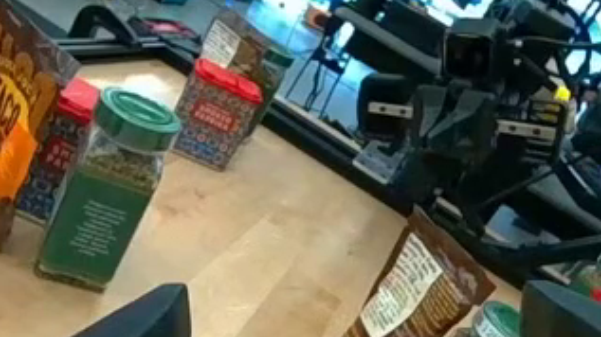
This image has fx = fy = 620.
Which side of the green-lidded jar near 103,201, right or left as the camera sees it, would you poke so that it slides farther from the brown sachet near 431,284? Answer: right
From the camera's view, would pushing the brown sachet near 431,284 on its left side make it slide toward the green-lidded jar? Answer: no
